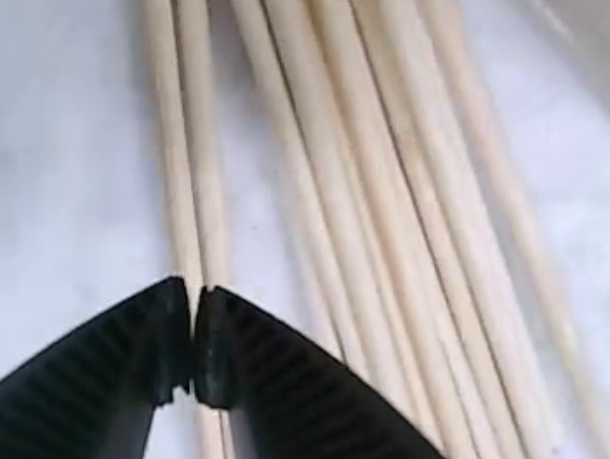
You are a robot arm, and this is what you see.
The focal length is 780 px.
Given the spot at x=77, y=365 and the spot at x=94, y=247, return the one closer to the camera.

the spot at x=77, y=365

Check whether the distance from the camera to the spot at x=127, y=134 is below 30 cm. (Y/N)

Y

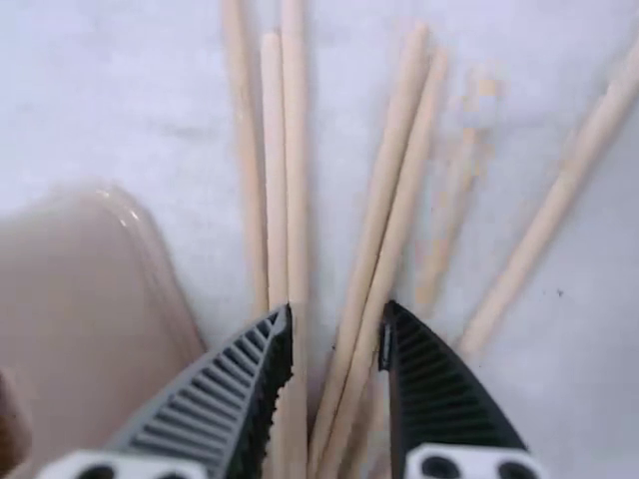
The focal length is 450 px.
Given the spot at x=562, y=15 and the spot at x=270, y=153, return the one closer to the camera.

the spot at x=562, y=15

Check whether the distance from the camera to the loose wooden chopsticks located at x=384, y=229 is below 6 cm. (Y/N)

N

